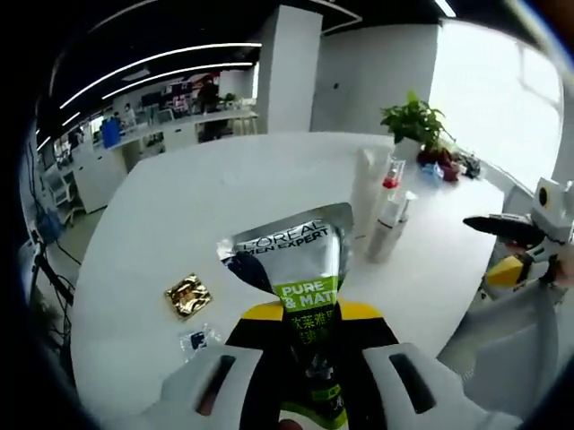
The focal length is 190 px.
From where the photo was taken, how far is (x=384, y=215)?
0.842 ft

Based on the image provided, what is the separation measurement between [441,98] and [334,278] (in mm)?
2492

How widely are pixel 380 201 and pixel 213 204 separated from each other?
0.36 meters

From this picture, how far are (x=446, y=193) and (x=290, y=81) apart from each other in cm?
251.1

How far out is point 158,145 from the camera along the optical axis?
2.86 metres

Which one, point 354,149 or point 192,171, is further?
point 354,149

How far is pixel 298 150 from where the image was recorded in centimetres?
78.0

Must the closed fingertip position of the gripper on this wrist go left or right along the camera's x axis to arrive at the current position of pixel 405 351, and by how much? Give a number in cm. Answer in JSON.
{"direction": "right", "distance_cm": 3.9}

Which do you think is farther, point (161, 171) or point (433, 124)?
point (433, 124)

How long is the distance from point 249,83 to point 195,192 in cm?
588.5

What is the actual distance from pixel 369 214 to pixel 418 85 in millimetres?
2465

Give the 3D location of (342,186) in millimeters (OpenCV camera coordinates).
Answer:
(102, -96, 525)

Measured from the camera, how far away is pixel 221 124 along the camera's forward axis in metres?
2.75

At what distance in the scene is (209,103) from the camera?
2735 mm

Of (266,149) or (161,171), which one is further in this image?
(266,149)

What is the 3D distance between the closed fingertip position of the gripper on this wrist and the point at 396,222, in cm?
19.7

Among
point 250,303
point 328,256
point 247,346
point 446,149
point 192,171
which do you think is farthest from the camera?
point 446,149

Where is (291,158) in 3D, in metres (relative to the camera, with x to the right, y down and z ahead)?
(-0.052, -0.235, 0.688)

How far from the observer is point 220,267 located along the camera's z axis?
27.3 cm

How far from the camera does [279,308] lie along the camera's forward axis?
92mm

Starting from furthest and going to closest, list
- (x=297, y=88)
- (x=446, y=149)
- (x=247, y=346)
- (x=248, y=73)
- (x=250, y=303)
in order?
(x=248, y=73), (x=297, y=88), (x=446, y=149), (x=250, y=303), (x=247, y=346)

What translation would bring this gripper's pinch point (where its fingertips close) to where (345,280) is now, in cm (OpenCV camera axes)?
(6.3, 4.1, 15.1)

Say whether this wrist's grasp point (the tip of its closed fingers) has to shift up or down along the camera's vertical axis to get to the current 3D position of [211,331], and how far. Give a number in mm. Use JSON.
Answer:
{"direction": "down", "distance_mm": 90}

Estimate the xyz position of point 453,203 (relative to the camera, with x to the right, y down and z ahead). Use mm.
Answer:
(543, -62, 543)

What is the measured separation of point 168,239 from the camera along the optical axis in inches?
11.85

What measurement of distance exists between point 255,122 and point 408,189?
2863 mm

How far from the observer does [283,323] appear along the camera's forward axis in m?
0.08
